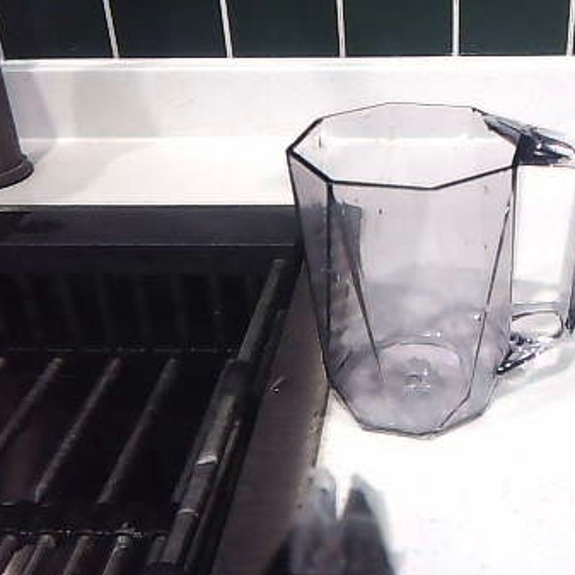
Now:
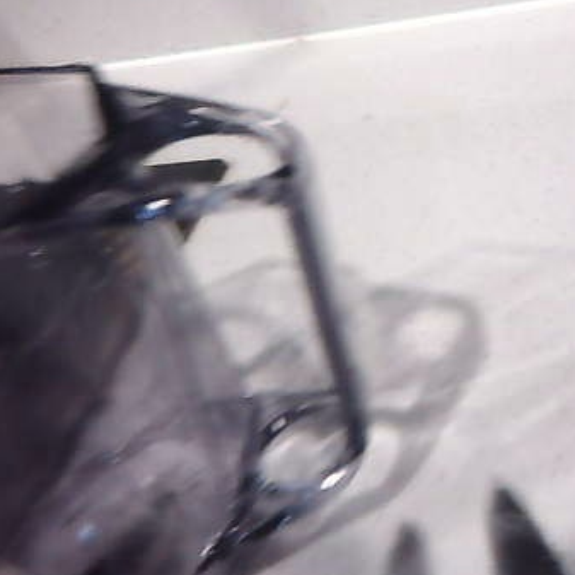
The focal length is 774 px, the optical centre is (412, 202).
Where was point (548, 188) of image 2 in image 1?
out of view
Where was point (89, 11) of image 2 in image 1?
[218, 96]
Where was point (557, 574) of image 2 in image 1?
on the gripper
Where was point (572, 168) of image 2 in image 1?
out of view
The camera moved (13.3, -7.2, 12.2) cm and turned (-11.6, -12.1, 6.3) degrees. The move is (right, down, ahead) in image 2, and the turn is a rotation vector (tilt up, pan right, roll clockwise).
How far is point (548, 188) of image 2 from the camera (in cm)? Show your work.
In image 1: out of view, so can't triangulate
Depth by eye ≈ 25.6 cm
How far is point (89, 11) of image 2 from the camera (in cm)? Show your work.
In image 1: (218, 96)
Lens distortion: small
With the camera's turn undone = (218, 96) rotated by (11.6, 12.1, -6.3) degrees = (361, -51)
Shift in x = 361 - 89 = 272 px
Pixels from centre = 361 - 412 = -51 px
Depth = (focal length × move right - pixels from centre × move ahead) / shift = (774 × 13.3 - (-51) × 12.2) / 272 = (10294.2 - (-622.2)) / 272 = 10916.4 / 272 = 40.1 cm
